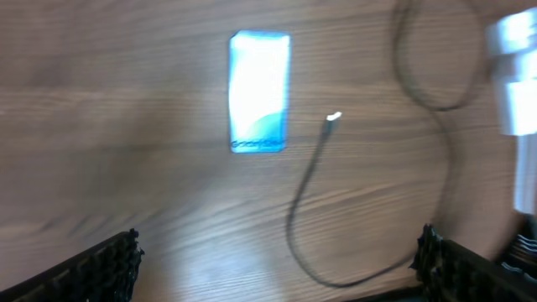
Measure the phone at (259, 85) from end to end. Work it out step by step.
Real size ≈ 16.1 cm
Opposite edges: (258, 151), (260, 31)
Size in pixels = sqrt((260 - 258)^2 + (151 - 31)^2) = 120 px
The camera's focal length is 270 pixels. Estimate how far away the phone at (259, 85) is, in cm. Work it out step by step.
Depth = focal length * real size / size in pixels = 270 * 16.1 / 120 = 36.2 cm
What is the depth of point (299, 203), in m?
0.419
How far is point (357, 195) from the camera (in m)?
0.442
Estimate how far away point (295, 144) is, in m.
0.401
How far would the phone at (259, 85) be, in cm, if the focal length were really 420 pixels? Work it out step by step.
Depth = focal length * real size / size in pixels = 420 * 16.1 / 120 = 56.4 cm
